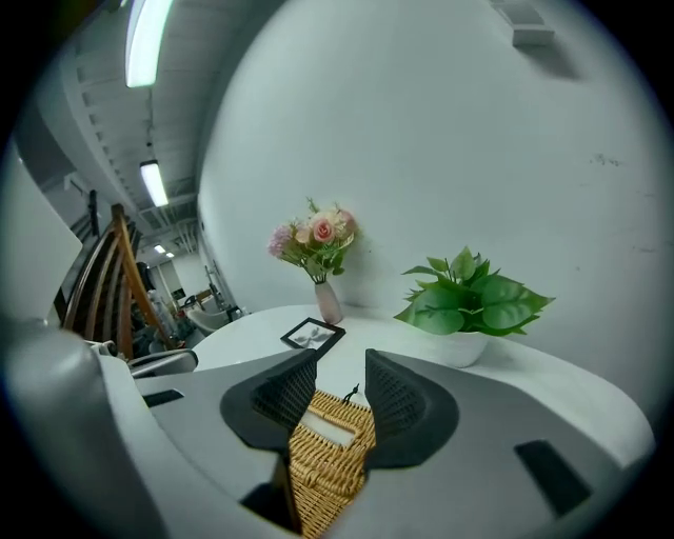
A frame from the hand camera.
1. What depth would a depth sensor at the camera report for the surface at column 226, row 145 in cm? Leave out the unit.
72.0
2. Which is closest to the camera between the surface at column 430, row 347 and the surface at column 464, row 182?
surface at column 464, row 182
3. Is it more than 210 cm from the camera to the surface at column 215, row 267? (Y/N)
Y.
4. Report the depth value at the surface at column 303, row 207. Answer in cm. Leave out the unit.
48.5
